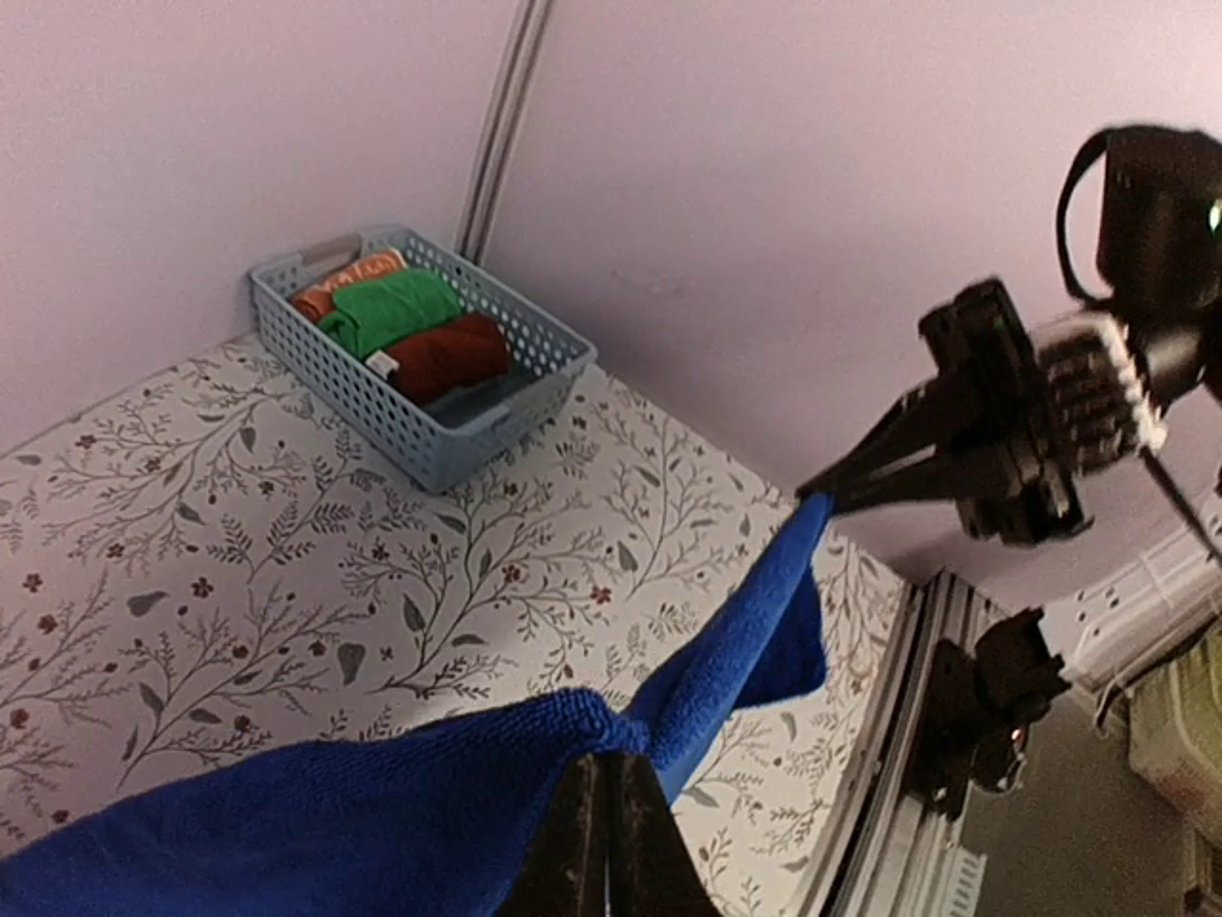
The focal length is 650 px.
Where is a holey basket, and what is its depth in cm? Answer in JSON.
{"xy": [365, 392], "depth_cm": 51.7}
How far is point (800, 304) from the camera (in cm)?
65.7
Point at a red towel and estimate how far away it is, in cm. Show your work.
Pixel: (449, 358)
Edges: (434, 329), (457, 387)
Span in pixels = √((457 − 434)² + (387 − 329)²) = 62 px
Physical span ≈ 6.0 cm
Depth = focal length × physical span / span in pixels = 650 × 6.0 / 62 = 62.9 cm
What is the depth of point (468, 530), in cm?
52.9
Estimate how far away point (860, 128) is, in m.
0.537
